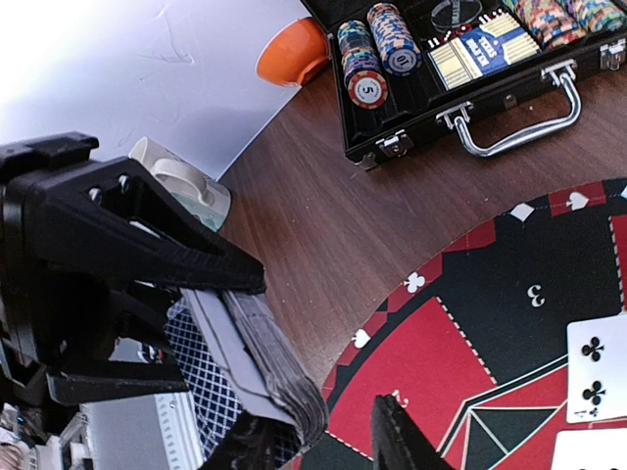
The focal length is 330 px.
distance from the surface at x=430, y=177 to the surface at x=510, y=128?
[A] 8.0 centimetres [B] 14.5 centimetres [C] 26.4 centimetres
A
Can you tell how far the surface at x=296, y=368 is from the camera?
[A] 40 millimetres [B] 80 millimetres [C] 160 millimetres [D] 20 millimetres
B
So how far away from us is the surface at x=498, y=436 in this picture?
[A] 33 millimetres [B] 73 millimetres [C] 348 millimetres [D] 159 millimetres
D
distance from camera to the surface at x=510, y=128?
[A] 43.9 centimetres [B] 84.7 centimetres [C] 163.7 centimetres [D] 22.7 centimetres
D
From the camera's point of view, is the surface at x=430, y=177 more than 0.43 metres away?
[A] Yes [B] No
B
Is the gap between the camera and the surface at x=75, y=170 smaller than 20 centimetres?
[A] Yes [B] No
A
